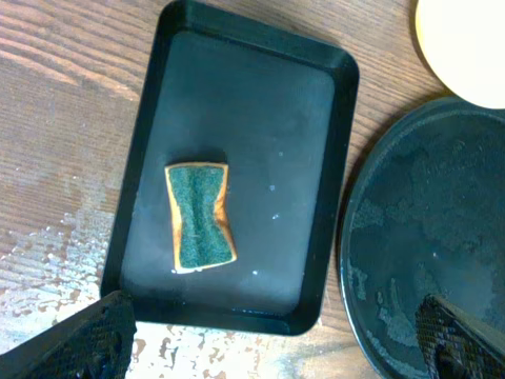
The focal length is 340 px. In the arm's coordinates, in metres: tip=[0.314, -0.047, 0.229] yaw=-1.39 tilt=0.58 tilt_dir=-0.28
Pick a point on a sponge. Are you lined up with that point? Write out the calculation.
Sponge: pixel (204, 251)
Going straight down, the gripper lands at: (206, 242)
Offset right in the picture ~ -0.001 m
Offset up in the picture ~ -0.007 m
Picture right, in the arm's axes = (cos(yaw), sin(yaw)) = (cos(-1.39), sin(-1.39)) = (0.180, -0.984)
Picture up, in the arm's axes = (-sin(yaw), cos(yaw)) = (0.984, 0.180)
Move = offset right * picture right + offset up * picture up = -0.001 * (0.180, -0.984) + (-0.007) * (0.984, 0.180) = (-0.007, 0.000) m
Target = tip + move = (0.314, -0.047) + (-0.007, 0.000) = (0.307, -0.047) m
Length of the move = sqrt((-0.007)**2 + 0.000**2) = 0.007 m
Lined up (within 0.02 m)? 0.007 < 0.02, so yes
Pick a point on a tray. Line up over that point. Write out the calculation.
Tray: pixel (250, 88)
Going straight down, the gripper lands at: (206, 242)
Offset right in the picture ~ 0.041 m
Offset up in the picture ~ 0.148 m
Picture right, in the arm's axes = (cos(yaw), sin(yaw)) = (cos(-1.39), sin(-1.39)) = (0.180, -0.984)
Picture up, in the arm's axes = (-sin(yaw), cos(yaw)) = (0.984, 0.180)
Move = offset right * picture right + offset up * picture up = 0.041 * (0.180, -0.984) + 0.148 * (0.984, 0.180) = (0.153, -0.014) m
Target = tip + move = (0.314, -0.047) + (0.153, -0.014) = (0.467, -0.061) m
Length of the move = sqrt(0.153**2 + (-0.014)**2) = 0.154 m
Lined up before moving (within 0.02 m)? 0.154 >= 0.02, so no
